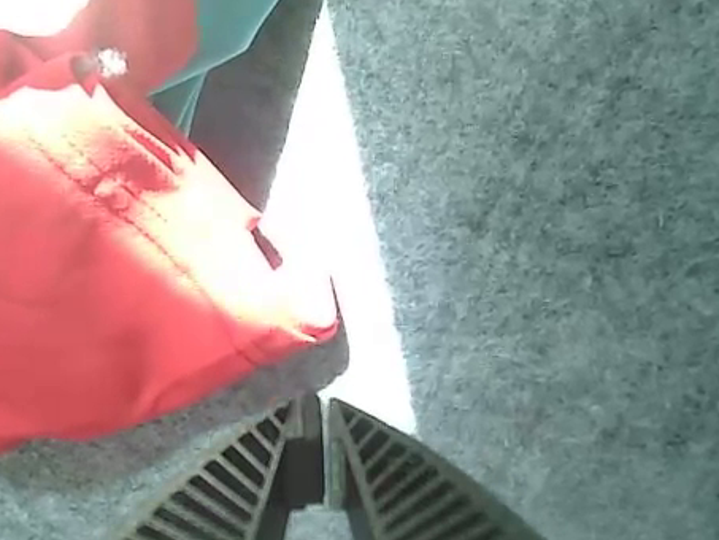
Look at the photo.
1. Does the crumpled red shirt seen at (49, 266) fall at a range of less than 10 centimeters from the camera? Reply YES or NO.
NO
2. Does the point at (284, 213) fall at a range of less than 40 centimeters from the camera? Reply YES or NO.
YES
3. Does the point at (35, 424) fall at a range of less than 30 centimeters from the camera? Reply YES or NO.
YES
